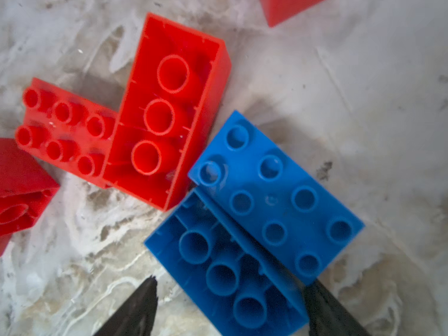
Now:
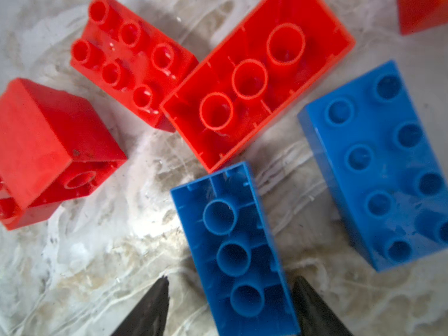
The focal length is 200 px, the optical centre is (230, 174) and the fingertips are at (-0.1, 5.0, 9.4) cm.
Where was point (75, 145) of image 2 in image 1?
out of view
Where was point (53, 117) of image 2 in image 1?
out of view
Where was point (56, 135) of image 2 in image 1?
out of view
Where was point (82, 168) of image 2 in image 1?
[7, 203]
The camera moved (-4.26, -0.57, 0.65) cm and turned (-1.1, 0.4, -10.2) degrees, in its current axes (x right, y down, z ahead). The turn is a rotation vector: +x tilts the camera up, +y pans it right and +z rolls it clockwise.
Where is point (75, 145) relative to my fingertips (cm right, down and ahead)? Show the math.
Match in image 1: out of view, so can't triangulate
Estimated depth ~ 8.3 cm
Right of the camera = (x - centre x) * depth / focal length = (75 - 230) * 8.3 / 200 = -6.4 cm
Down from the camera = (y - centre y) * depth / focal length = (145 - 174) * 8.3 / 200 = -1.2 cm
Offset = (right, down, depth) - fingertips = (-6.4, -1.2, 8.3) - (-0.1, 5.0, 9.4) = (-6.3, -6.2, -1.1) cm
Between the fingers? no
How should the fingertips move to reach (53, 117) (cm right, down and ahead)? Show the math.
Match in image 1: out of view, so can't triangulate
Estimated depth ~ 8.2 cm
Right of the camera = (x - centre x) * depth / focal length = (53 - 230) * 8.2 / 200 = -7.3 cm
Down from the camera = (y - centre y) * depth / focal length = (117 - 174) * 8.2 / 200 = -2.3 cm
Offset = (right, down, depth) - fingertips = (-7.3, -2.3, 8.2) - (-0.1, 5.0, 9.4) = (-7.2, -7.3, -1.2) cm
Between the fingers? no
